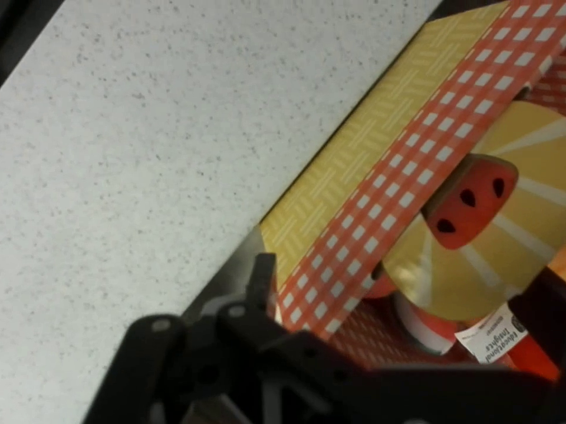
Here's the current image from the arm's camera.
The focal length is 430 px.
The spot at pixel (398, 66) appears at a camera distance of 22.2 centimeters.
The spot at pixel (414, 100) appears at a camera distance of 19.0 centimeters.
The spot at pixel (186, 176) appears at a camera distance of 23.8 centimeters.
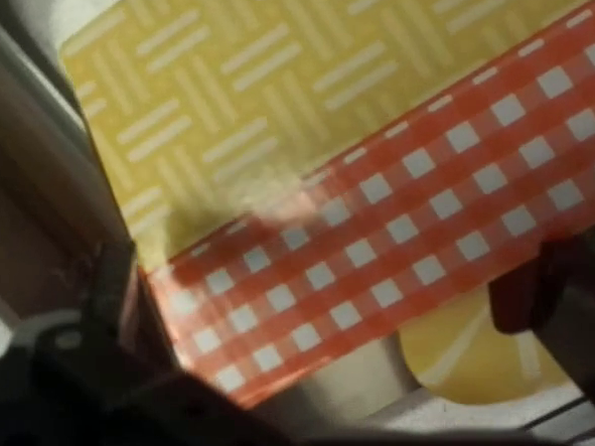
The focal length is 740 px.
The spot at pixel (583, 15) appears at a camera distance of 16.4 centimeters.
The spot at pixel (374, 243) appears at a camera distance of 17.0 centimeters.
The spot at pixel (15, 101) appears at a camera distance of 35.1 centimeters.
